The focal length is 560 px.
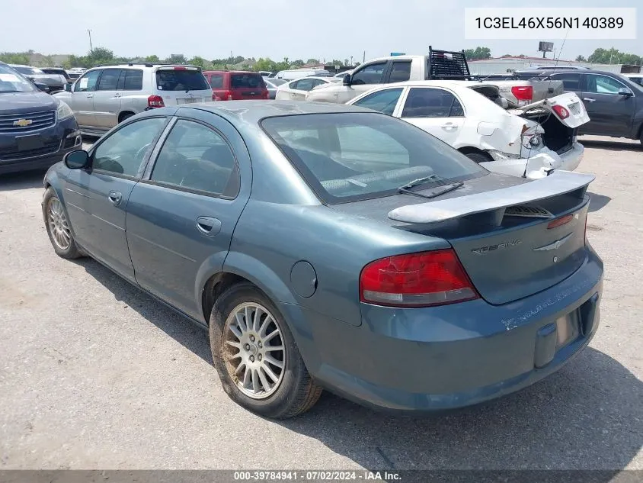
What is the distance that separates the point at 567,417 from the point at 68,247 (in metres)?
4.23

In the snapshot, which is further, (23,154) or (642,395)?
(23,154)

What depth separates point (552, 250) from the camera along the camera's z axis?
2.59m

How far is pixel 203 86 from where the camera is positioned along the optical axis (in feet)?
39.6

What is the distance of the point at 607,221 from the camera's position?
6530 millimetres

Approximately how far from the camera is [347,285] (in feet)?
7.55

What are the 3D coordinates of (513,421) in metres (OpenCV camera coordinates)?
(0.98, 0.92, 2.86)

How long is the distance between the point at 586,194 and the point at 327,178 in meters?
1.40

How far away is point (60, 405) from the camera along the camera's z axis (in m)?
3.00

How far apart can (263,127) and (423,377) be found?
1.61 meters

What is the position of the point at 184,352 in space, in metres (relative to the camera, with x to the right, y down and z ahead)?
(-0.88, 0.71, 3.58)

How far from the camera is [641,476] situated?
2468 mm

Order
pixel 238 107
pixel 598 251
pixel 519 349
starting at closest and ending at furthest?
pixel 519 349 → pixel 238 107 → pixel 598 251

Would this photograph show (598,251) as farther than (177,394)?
Yes

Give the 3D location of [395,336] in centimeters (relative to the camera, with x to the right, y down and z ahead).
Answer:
(29, 38, 222)

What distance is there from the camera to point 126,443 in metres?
2.70

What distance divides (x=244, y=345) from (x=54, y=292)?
91.6 inches

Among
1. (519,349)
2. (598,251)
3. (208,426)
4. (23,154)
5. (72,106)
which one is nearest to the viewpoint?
(519,349)

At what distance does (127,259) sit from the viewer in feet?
12.4

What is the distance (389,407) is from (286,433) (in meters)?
0.70

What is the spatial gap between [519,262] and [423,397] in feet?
2.38

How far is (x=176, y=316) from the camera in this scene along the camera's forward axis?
161 inches

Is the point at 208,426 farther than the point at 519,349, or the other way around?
the point at 208,426
